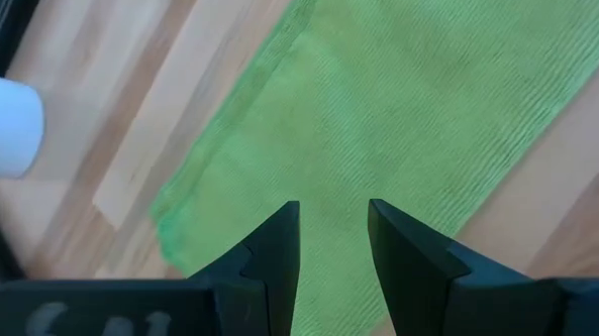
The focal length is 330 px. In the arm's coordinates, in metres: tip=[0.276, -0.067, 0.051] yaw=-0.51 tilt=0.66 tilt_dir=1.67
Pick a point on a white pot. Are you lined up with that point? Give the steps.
White pot: pixel (10, 122)
Going straight down, the gripper lands at: (373, 216)
Error right in the picture ≈ -0.321 m
Error up in the picture ≈ 0.084 m
Picture right, in the arm's axes = (cos(yaw), sin(yaw)) = (cos(-0.51), sin(-0.51)) = (0.873, -0.488)
Picture up, in the arm's axes = (-sin(yaw), cos(yaw)) = (0.488, 0.873)
Move = error right · picture right + error up · picture up = -0.321 · (0.873, -0.488) + 0.084 · (0.488, 0.873) = (-0.239, 0.230) m
Target = tip + move = (0.276, -0.067) + (-0.239, 0.230) = (0.037, 0.163) m
Length of the move = √((-0.239)² + 0.230²) = 0.332 m
Lined up (within 0.02 m)? 0.332 ≥ 0.02, so no
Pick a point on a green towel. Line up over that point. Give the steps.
Green towel: pixel (416, 70)
Going straight down, the gripper lands at: (373, 216)
Error right in the picture ≈ 0.026 m
Error up in the picture ≈ 0.073 m
Picture right, in the arm's axes = (cos(yaw), sin(yaw)) = (cos(-0.51), sin(-0.51)) = (0.873, -0.488)
Picture up, in the arm's axes = (-sin(yaw), cos(yaw)) = (0.488, 0.873)
Move = error right · picture right + error up · picture up = 0.026 · (0.873, -0.488) + 0.073 · (0.488, 0.873) = (0.058, 0.051) m
Target = tip + move = (0.276, -0.067) + (0.058, 0.051) = (0.334, -0.016) m
Length of the move = √(0.058² + 0.051²) = 0.077 m
Lined up before the move (within 0.02 m)? 0.077 ≥ 0.02, so no
